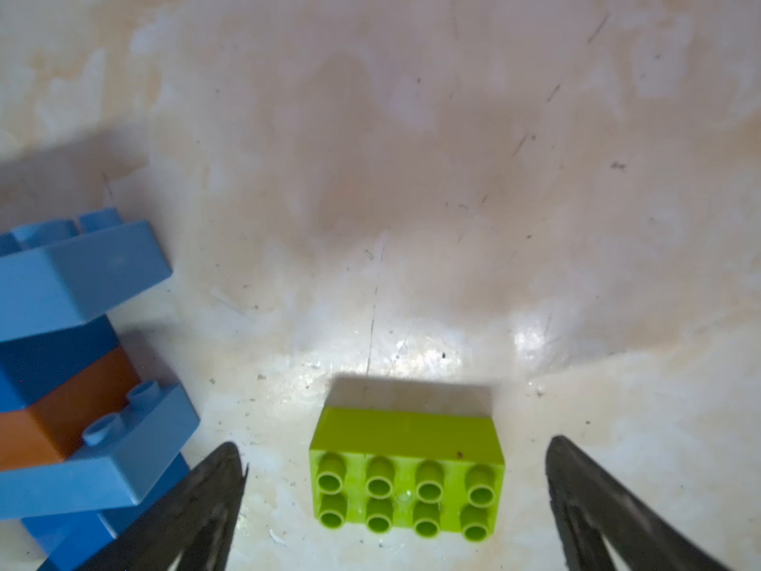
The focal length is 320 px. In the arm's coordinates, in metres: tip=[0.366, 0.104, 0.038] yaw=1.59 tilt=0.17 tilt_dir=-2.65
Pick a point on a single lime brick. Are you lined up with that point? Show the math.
Single lime brick: pixel (406, 475)
Spot straight below the gripper: (400, 396)
Error right in the picture ≈ 0.004 m
Error up in the picture ≈ -0.015 m
Picture right, in the arm's axes = (cos(yaw), sin(yaw)) = (cos(1.59), sin(1.59)) = (-0.019, 1.000)
Picture up, in the arm's axes = (-sin(yaw), cos(yaw)) = (-1.000, -0.019)
Move = error right × picture right + error up × picture up = 0.004 × (-0.019, 1.000) + (-0.015) × (-1.000, -0.019) = (0.015, 0.004) m
Goal = tip + move = (0.366, 0.104) + (0.015, 0.004) = (0.381, 0.108) m
Length of the move = √(0.015² + 0.004²) = 0.016 m
Lined up (within 0.02 m)? 0.016 < 0.02, so yes
